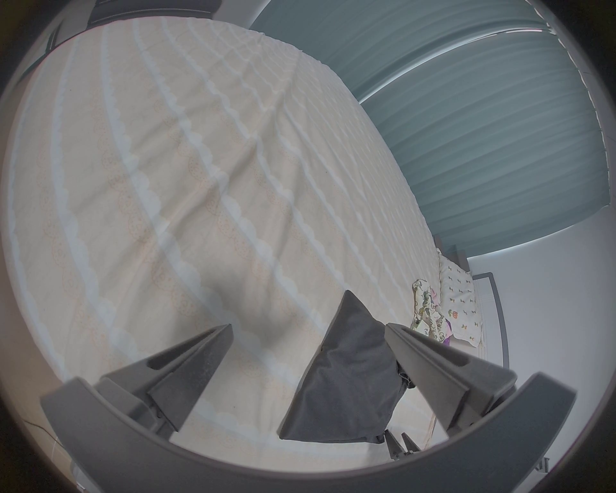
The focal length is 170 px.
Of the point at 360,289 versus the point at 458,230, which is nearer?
the point at 360,289

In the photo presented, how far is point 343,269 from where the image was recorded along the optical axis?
0.268 meters

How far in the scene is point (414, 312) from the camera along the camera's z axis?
46.8 cm

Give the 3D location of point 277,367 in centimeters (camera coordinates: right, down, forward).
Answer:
(-3.2, 12.8, 15.1)

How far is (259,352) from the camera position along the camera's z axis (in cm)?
14.5

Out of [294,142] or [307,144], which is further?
[307,144]

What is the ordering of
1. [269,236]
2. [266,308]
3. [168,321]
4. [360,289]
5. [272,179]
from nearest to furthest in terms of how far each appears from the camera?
[168,321] → [266,308] → [269,236] → [272,179] → [360,289]

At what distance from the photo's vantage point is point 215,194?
6.14 inches

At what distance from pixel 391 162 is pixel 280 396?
3.508 feet

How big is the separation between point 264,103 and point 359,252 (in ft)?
1.091

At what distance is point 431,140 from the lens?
0.980m

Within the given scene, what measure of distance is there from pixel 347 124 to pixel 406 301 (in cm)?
62.2

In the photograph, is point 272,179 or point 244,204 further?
point 272,179

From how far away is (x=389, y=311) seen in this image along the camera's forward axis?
34.6 cm

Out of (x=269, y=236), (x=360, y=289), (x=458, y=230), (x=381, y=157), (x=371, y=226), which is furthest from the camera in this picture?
(x=458, y=230)

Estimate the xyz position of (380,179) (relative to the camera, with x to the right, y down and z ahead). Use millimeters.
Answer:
(265, -241, 547)

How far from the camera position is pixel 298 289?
0.201 metres

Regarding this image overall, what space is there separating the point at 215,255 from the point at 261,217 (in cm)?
7.0

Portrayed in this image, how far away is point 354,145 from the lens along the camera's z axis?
470 mm

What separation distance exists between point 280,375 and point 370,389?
0.180 metres

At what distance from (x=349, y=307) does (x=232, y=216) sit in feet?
0.646

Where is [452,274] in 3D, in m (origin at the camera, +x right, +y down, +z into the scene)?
(1.101, 0.214, 1.011)

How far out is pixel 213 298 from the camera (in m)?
0.134
